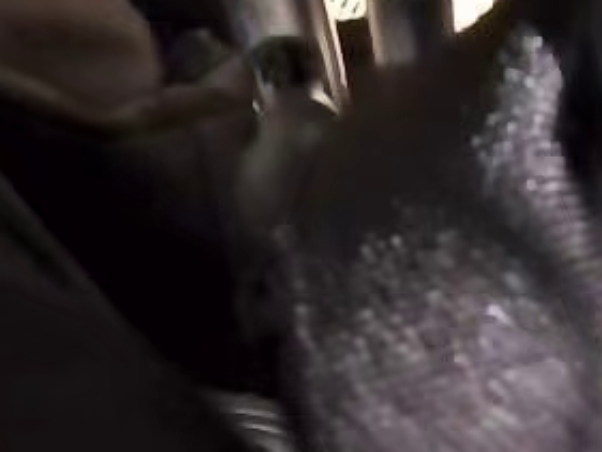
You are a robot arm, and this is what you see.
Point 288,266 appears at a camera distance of 0.076 meters.
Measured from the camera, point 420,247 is 0.074 meters away.
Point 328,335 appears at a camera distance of 0.073 meters.
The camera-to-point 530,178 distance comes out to 0.070 meters.
